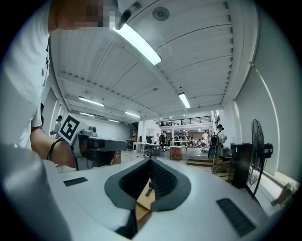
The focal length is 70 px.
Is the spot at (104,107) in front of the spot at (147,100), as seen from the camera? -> No.
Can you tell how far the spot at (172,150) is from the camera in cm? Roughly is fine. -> 380
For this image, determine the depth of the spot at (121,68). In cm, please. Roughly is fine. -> 152
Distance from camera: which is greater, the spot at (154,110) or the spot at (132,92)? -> spot at (154,110)
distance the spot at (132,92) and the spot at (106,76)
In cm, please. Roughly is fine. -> 113
